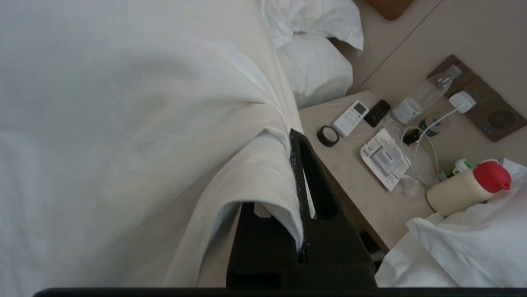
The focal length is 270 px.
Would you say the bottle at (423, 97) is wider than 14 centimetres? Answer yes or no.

No.

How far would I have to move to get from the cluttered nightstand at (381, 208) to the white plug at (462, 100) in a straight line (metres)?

About 0.438 metres.

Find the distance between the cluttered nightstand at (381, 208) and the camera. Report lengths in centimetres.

About 66.5 centimetres.

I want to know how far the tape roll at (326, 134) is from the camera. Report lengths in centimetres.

About 71.6 centimetres.

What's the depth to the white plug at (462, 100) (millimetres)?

About 789 millimetres.

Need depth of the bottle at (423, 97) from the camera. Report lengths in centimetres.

About 85.5 centimetres.

